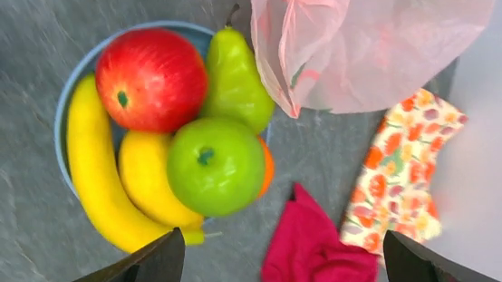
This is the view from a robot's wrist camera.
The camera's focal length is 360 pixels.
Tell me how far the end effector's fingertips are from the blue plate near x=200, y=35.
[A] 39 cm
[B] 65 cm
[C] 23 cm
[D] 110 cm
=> C
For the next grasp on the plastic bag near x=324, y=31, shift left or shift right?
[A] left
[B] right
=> B
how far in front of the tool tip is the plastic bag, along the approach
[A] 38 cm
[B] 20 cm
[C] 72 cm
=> B
